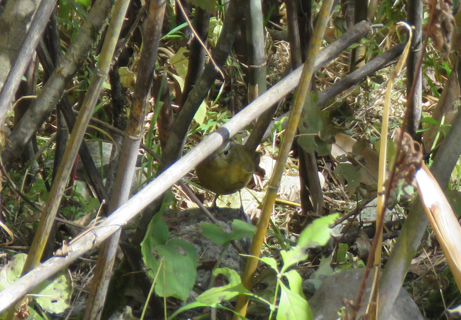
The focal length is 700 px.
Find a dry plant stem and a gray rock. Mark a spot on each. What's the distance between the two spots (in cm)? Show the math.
Dry plant stem: pixel (413, 218), depth ≈ 59.8 cm
Gray rock: pixel (350, 291), depth ≈ 76.7 cm
Difference in the image plane ≈ 9.8 cm
Depth difference = 76.7 - 59.8 = 16.9 cm
Distance = √(difference in the image plane² + depth difference²) = √(9.8² + 16.9²) = 19.5 cm
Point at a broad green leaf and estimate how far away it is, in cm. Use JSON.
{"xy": [172, 260], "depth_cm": 69.2}
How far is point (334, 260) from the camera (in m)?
0.96
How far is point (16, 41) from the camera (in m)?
0.62
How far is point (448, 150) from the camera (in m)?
0.58
